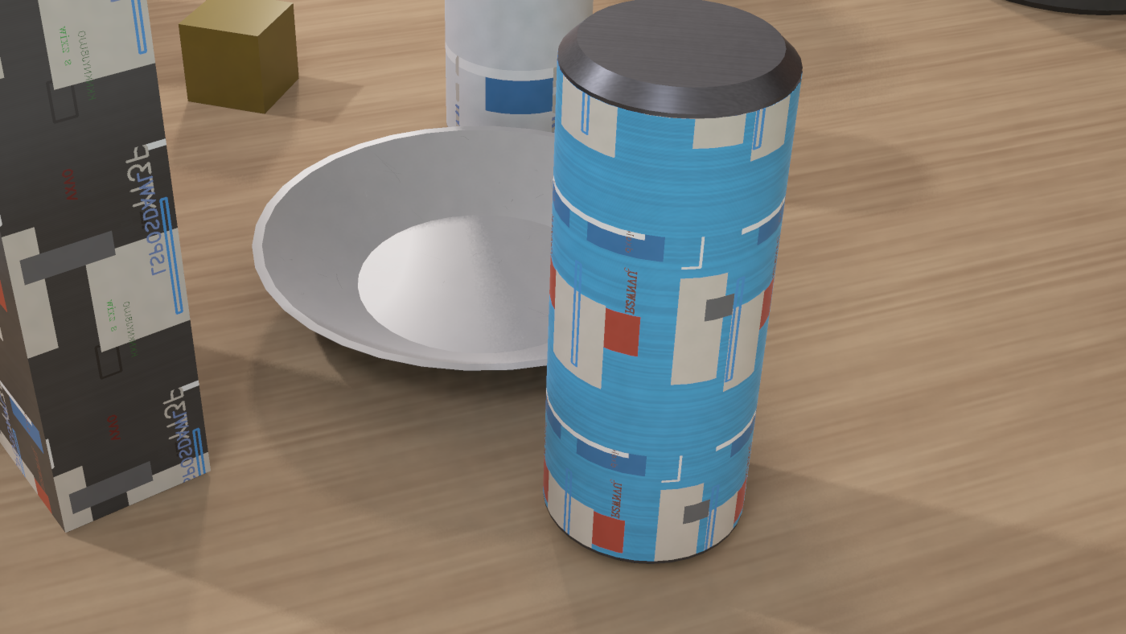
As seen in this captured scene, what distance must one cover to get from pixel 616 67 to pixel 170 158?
0.277 meters

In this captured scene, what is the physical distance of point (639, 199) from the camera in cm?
31.7

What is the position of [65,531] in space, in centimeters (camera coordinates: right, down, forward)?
(-12.7, 5.5, 38.4)

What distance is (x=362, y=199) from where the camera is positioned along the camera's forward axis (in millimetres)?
501

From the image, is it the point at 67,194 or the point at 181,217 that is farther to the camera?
the point at 181,217

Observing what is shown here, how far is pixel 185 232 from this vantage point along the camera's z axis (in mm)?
503

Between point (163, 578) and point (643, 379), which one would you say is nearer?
point (643, 379)

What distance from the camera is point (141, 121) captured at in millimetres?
341

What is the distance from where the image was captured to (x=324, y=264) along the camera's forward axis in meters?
0.472

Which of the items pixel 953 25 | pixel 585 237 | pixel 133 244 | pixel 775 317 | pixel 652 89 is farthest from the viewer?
pixel 953 25

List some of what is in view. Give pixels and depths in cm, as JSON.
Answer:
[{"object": "can", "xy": [662, 270], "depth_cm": 32.6}]

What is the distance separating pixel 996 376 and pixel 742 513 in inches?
4.10

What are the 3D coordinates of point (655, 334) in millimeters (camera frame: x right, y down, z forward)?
(21, 4, 336)

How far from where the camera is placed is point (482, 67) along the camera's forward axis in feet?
1.732

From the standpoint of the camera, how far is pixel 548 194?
51.2 cm

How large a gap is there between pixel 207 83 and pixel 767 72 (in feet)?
1.040

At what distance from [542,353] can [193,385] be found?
3.96 inches

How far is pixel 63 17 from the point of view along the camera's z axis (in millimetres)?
317
